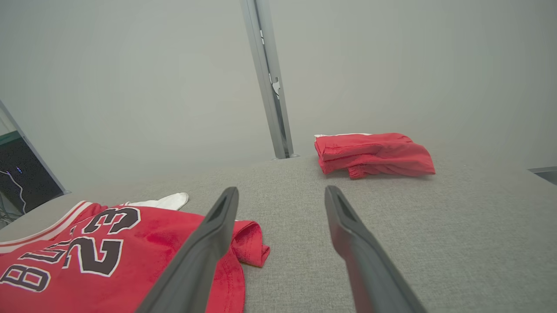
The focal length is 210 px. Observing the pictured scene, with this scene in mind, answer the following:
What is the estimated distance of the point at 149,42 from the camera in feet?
2.04

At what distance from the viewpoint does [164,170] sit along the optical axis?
2.744 ft

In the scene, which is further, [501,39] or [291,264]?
[501,39]

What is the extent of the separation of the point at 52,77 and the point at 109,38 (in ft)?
0.91

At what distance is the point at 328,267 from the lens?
0.20 metres

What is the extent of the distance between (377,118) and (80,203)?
30.16 inches

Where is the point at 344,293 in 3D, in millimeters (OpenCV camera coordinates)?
(56, 101, 179)

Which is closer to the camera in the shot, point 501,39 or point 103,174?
point 501,39

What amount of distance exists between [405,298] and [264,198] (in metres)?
0.27

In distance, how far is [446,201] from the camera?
0.25 m

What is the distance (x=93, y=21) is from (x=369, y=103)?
2.837ft

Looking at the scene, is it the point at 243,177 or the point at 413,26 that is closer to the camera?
the point at 243,177

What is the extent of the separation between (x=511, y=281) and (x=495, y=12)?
731 mm

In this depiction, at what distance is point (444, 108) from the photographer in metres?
0.65

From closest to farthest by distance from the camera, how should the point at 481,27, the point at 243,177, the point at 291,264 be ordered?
the point at 291,264 < the point at 243,177 < the point at 481,27

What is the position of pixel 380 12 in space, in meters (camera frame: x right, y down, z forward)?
(0.271, -0.426, 0.548)

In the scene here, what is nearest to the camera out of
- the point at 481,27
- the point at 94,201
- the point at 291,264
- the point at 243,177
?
the point at 291,264

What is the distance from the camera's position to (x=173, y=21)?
592 mm

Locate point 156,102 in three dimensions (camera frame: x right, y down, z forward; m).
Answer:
(-0.403, -0.239, 0.708)

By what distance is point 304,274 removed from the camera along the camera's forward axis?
0.20 metres

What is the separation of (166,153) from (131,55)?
1.085 ft

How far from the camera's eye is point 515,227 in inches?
8.03

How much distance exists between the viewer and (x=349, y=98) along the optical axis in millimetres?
665
